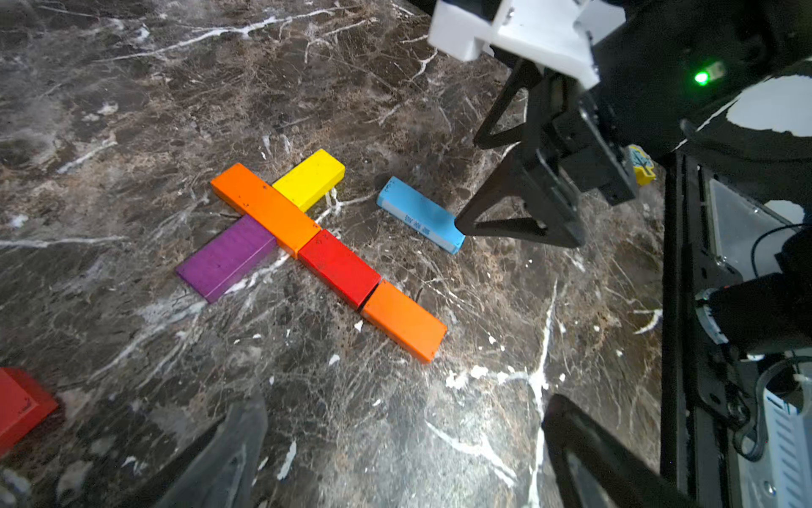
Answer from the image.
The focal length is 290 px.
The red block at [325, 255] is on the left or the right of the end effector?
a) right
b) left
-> b
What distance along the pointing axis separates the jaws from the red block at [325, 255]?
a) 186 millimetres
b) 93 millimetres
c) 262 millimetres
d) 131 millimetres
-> d
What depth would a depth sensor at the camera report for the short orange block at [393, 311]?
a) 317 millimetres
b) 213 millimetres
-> b
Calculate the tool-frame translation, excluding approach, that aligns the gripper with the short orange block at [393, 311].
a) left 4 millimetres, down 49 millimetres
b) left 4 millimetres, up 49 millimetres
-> a
